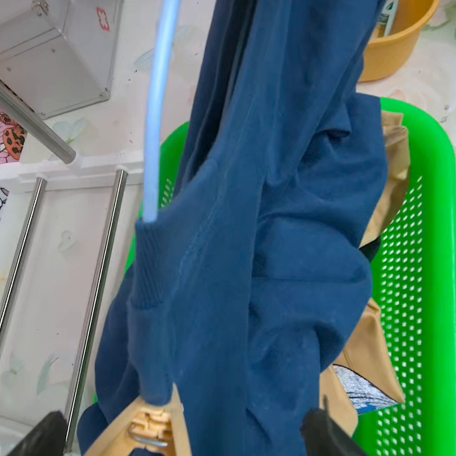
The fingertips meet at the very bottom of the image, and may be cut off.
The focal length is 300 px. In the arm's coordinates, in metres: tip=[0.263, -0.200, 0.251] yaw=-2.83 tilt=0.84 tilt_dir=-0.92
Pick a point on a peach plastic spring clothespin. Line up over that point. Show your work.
Peach plastic spring clothespin: pixel (163, 433)
Going straight down, the gripper lands at: (192, 427)
Gap right in the image ≈ -0.010 m
Gap up in the image ≈ -0.002 m
Image right, in the arm's axes = (cos(yaw), sin(yaw)) = (cos(-2.83), sin(-2.83)) = (-0.952, -0.307)
Image up, in the arm's axes = (-sin(yaw), cos(yaw)) = (0.307, -0.952)
Move = gap right × image right + gap up × image up = -0.010 × (-0.952, -0.307) + (-0.002) × (0.307, -0.952) = (0.009, 0.005) m
New position = tip + move = (0.263, -0.200) + (0.009, 0.005) = (0.272, -0.195) m
Distance to move = √(0.009² + 0.005²) = 0.010 m
Lined up already (within 0.02 m)? 0.010 < 0.02, so yes
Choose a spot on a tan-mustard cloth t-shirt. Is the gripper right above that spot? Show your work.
Tan-mustard cloth t-shirt: pixel (373, 343)
Going straight down, the gripper lands at: (192, 427)
Gap right in the image ≈ 0.082 m
Gap up in the image ≈ 0.030 m
Image right, in the arm's axes = (cos(yaw), sin(yaw)) = (cos(-2.83), sin(-2.83)) = (-0.952, -0.307)
Image up, in the arm's axes = (-sin(yaw), cos(yaw)) = (0.307, -0.952)
Move = gap right × image right + gap up × image up = 0.082 × (-0.952, -0.307) + 0.030 × (0.307, -0.952) = (-0.069, -0.054) m
New position = tip + move = (0.263, -0.200) + (-0.069, -0.054) = (0.194, -0.254) m
Distance to move = √((-0.069)² + (-0.054)²) = 0.088 m
Lined up (within 0.02 m)? 0.088 ≥ 0.02, so no
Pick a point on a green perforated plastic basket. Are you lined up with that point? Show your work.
Green perforated plastic basket: pixel (419, 278)
Going straight down, the gripper lands at: (192, 427)
Gap right in the image ≈ 0.122 m
Gap up in the image ≈ 0.074 m
Image right, in the arm's axes = (cos(yaw), sin(yaw)) = (cos(-2.83), sin(-2.83)) = (-0.952, -0.307)
Image up, in the arm's axes = (-sin(yaw), cos(yaw)) = (0.307, -0.952)
Move = gap right × image right + gap up × image up = 0.122 × (-0.952, -0.307) + 0.074 × (0.307, -0.952) = (-0.093, -0.108) m
New position = tip + move = (0.263, -0.200) + (-0.093, -0.108) = (0.170, -0.308) m
Distance to move = √((-0.093)² + (-0.108)²) = 0.143 m
Lined up (within 0.02 m)? 0.143 ≥ 0.02, so no
